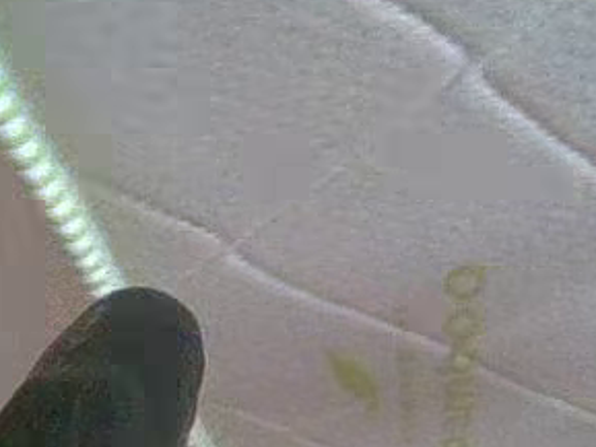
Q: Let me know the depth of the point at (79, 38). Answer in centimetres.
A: 19.6
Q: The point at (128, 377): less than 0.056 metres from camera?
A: no
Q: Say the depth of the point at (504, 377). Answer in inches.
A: 13.0
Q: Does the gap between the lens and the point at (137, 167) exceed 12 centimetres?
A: yes
